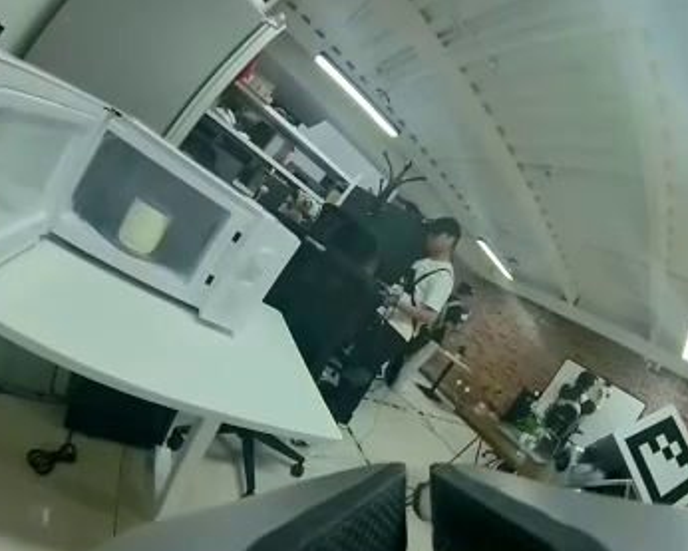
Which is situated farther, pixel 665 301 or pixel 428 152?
pixel 428 152

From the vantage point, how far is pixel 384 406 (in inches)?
123.23

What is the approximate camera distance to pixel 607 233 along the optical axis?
2.502m

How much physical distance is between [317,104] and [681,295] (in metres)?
5.134

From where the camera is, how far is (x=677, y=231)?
1637 mm

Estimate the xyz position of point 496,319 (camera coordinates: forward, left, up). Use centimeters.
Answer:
(471.0, -262.1, -73.9)

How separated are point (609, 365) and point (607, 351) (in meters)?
0.235

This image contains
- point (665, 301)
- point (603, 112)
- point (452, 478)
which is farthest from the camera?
point (665, 301)

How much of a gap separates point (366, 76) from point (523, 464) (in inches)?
167.70

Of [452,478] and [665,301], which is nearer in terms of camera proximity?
[452,478]

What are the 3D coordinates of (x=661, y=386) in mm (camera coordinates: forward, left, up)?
(2613, -4519, -1554)

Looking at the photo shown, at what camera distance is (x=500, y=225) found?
4362 millimetres

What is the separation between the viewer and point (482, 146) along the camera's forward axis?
10.004ft

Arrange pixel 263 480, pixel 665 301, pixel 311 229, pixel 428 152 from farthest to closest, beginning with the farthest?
pixel 428 152, pixel 665 301, pixel 263 480, pixel 311 229

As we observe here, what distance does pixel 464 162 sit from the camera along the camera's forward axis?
11.857ft

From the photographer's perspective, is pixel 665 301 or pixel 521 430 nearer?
pixel 521 430

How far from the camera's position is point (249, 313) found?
67.7 centimetres

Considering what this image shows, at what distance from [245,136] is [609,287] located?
17.086ft

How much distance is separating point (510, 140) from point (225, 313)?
10.397 feet

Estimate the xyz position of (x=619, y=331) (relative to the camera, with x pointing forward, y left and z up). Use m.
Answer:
(3.514, -4.430, -0.827)

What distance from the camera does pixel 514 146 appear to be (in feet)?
8.863

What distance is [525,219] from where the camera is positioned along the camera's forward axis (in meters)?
3.500

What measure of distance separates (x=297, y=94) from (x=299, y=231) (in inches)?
141.84
